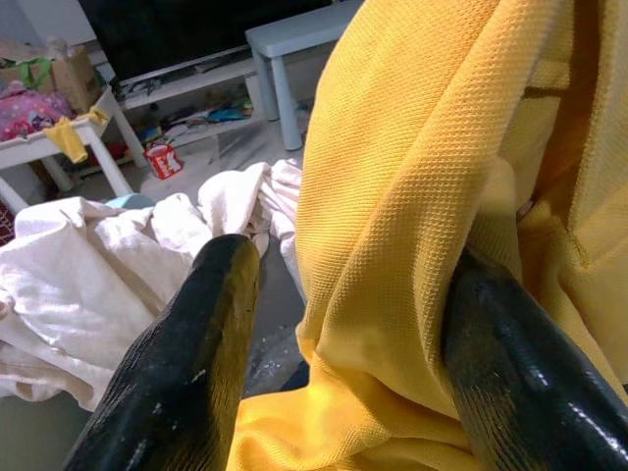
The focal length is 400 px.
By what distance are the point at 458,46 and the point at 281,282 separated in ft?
1.098

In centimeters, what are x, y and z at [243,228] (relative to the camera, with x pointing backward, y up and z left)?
(-33.6, 0.7, 6.3)

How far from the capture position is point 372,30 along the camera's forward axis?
3.51 inches

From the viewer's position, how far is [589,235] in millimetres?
95

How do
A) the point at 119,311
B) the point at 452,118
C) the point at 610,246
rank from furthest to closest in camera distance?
the point at 119,311
the point at 610,246
the point at 452,118

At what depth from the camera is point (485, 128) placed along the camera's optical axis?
66 millimetres

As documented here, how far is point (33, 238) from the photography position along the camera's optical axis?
0.242 meters

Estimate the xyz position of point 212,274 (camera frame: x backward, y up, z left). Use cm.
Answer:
(-7.6, -0.7, 2.0)

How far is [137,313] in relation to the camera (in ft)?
0.886

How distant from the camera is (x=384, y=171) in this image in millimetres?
83

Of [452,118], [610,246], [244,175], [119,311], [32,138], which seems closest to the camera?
[452,118]

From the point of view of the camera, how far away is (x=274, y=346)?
0.408m

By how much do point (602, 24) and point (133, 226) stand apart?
28.7 centimetres

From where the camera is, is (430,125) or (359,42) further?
(359,42)

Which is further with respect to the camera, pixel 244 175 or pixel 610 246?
pixel 244 175

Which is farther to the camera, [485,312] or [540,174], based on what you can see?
[540,174]

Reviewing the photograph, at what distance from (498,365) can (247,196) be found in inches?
11.72

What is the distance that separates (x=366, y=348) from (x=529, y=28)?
74mm

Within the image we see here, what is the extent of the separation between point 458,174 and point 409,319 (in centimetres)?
3.4

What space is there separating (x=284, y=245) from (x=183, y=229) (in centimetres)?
9.3

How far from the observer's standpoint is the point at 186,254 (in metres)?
0.287

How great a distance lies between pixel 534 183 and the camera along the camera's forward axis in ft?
0.307

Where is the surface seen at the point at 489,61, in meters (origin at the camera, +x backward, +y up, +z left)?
(-0.065, 0.029, -0.028)
